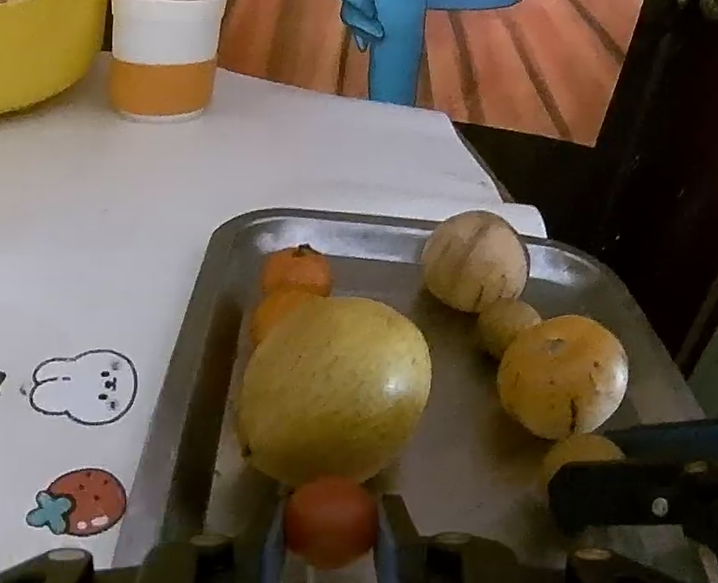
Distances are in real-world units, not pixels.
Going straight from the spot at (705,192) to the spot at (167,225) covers 0.794 m.
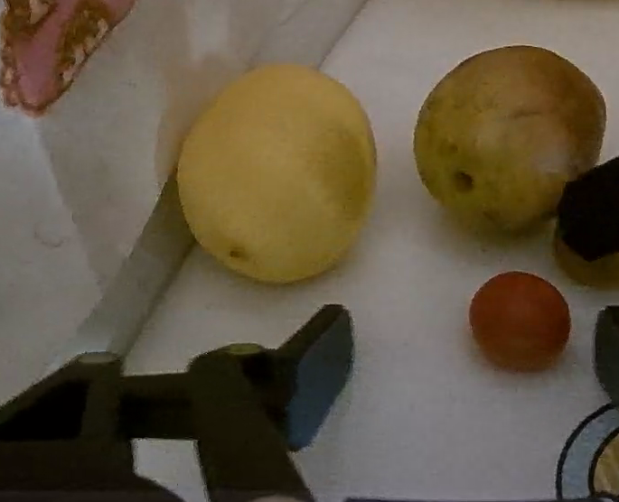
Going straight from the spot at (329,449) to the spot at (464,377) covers 0.038 m.
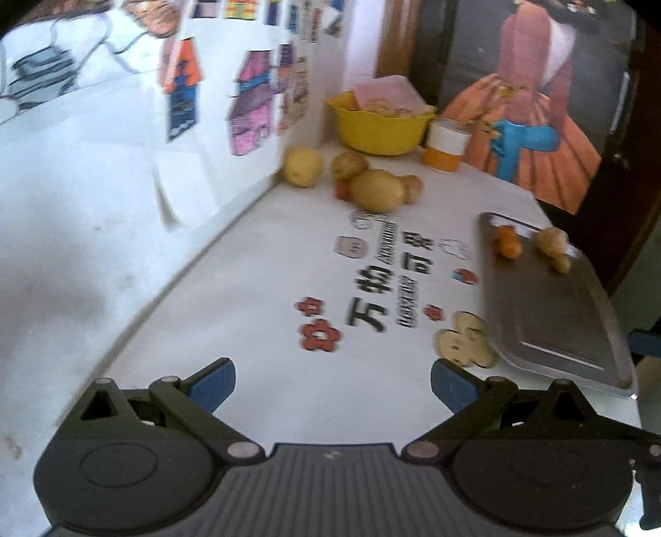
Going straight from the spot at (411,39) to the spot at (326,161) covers 0.372 m.
